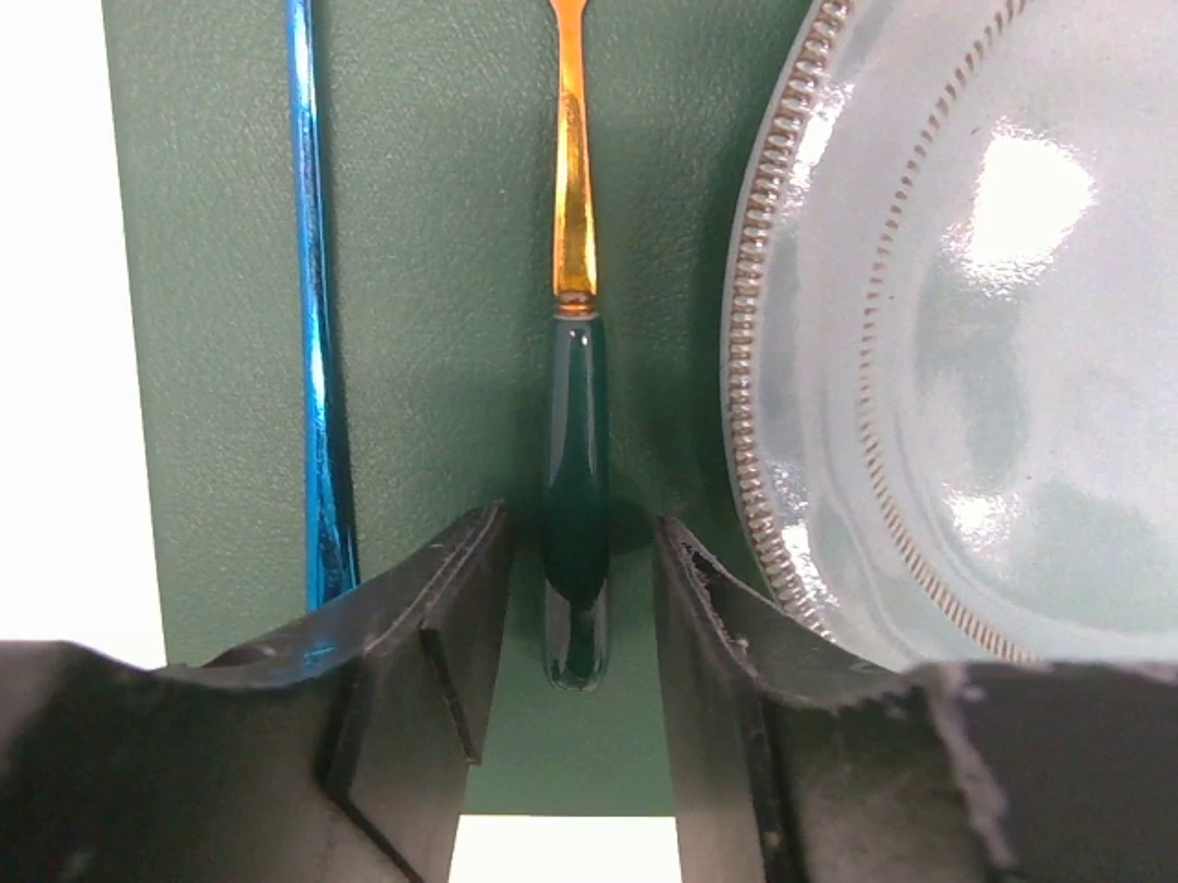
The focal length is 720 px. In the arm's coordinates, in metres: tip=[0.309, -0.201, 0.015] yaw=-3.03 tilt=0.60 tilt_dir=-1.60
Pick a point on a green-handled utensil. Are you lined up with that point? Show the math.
Green-handled utensil: pixel (575, 538)
Where the gripper would land, going straight down: (574, 526)
Error right in the image ≈ 0.000 m
Error up in the image ≈ -0.002 m
Image right, in the arm's axes = (cos(yaw), sin(yaw)) = (cos(-3.03), sin(-3.03)) = (-0.994, -0.111)
Image up, in the arm's axes = (-sin(yaw), cos(yaw)) = (0.111, -0.994)
Move = error right × image right + error up × image up = 0.000 × (-0.994, -0.111) + (-0.002) × (0.111, -0.994) = (0.000, 0.002) m
Goal = tip + move = (0.309, -0.201) + (0.000, 0.002) = (0.309, -0.199) m
Distance to move = √(0.000² + 0.002²) = 0.002 m
Lined up (within 0.02 m)? 0.002 < 0.02, so yes
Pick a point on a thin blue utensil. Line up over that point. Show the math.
Thin blue utensil: pixel (334, 565)
Where the gripper would land, going straight down: (574, 526)
Error right in the image ≈ -0.051 m
Error up in the image ≈ -0.008 m
Image right, in the arm's axes = (cos(yaw), sin(yaw)) = (cos(-3.03), sin(-3.03)) = (-0.994, -0.111)
Image up, in the arm's axes = (-sin(yaw), cos(yaw)) = (0.111, -0.994)
Move = error right × image right + error up × image up = -0.051 × (-0.994, -0.111) + (-0.008) × (0.111, -0.994) = (0.050, 0.014) m
Goal = tip + move = (0.309, -0.201) + (0.050, 0.014) = (0.359, -0.187) m
Distance to move = √(0.050² + 0.014²) = 0.052 m
Lined up before the move (within 0.02 m)? 0.052 ≥ 0.02, so no
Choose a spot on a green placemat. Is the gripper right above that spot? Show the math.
Green placemat: pixel (438, 114)
Where the gripper would land, going straight down: (574, 526)
Error right in the image ≈ -0.024 m
Error up in the image ≈ 0.078 m
Image right, in the arm's axes = (cos(yaw), sin(yaw)) = (cos(-3.03), sin(-3.03)) = (-0.994, -0.111)
Image up, in the arm's axes = (-sin(yaw), cos(yaw)) = (0.111, -0.994)
Move = error right × image right + error up × image up = -0.024 × (-0.994, -0.111) + 0.078 × (0.111, -0.994) = (0.033, -0.075) m
Goal = tip + move = (0.309, -0.201) + (0.033, -0.075) = (0.342, -0.276) m
Distance to move = √(0.033² + (-0.075)²) = 0.082 m
Lined up (within 0.02 m)? 0.082 ≥ 0.02, so no
